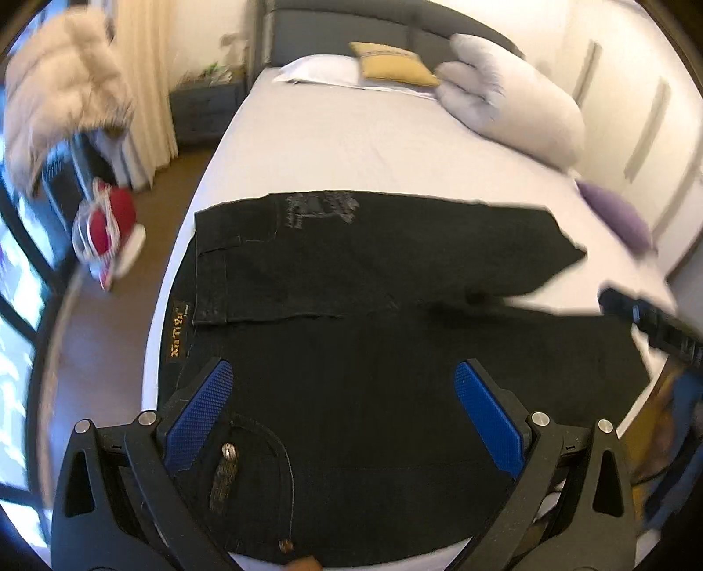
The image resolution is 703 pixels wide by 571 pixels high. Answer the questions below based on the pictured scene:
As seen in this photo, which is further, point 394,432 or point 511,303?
point 511,303

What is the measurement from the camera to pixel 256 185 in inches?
19.28

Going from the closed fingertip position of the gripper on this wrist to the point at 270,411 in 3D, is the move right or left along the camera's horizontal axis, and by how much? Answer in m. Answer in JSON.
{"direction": "left", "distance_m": 0.071}

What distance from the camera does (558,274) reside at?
47.0 centimetres

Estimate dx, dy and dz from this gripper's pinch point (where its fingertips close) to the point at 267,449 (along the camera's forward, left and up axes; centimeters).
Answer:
(8.3, 7.0, -11.3)

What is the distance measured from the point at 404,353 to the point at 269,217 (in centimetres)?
28.7

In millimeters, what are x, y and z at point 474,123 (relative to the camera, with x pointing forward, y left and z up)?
(956, -572, 722)

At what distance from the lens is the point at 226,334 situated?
280mm

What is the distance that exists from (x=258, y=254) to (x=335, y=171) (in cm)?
29.4

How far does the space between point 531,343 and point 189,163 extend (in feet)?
6.638

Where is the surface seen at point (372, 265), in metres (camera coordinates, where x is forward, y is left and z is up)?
(0.375, -0.038, 0.030)

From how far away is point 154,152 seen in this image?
1.204 metres

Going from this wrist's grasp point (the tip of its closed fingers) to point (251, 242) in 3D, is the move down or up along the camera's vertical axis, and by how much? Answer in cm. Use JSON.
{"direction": "up", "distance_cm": 10.0}

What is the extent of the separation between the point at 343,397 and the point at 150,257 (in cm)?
123.8

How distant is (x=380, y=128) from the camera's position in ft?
2.511

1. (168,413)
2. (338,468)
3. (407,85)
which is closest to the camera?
(168,413)

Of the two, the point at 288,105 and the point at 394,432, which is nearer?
the point at 394,432

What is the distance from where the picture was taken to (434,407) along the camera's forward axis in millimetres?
266

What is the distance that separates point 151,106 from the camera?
3.110 ft

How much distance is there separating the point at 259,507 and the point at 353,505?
0.274 feet

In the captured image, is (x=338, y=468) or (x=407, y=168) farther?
(x=407, y=168)

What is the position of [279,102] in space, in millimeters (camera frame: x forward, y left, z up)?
(847, 244, 695)

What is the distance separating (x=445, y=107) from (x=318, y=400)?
1514mm

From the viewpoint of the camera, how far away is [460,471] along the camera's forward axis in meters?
0.216

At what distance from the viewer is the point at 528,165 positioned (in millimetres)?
892

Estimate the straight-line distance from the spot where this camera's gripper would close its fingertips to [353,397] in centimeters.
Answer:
15.0

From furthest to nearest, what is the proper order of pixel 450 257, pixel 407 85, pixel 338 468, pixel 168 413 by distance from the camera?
1. pixel 407 85
2. pixel 450 257
3. pixel 338 468
4. pixel 168 413
